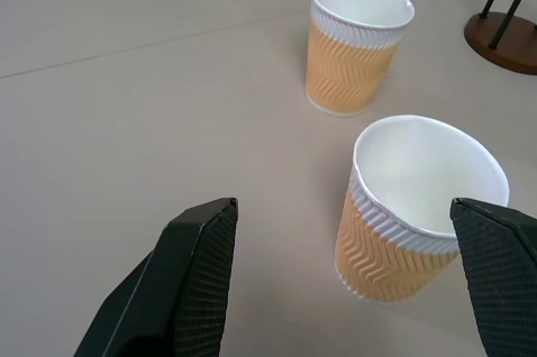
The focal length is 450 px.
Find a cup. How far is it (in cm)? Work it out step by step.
Position in the image: (415, 162)
Edge pixels: (336, 268), (466, 134)
Size in pixels = sqrt((466 - 336)**2 + (268 - 134)**2) = 187 px
Real size ~ 9.4 cm
Depth = focal length * real size / size in pixels = 450 * 9.4 / 187 = 22.6 cm
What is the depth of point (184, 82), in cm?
32.8
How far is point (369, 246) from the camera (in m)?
0.20
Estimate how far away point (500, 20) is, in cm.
45.7
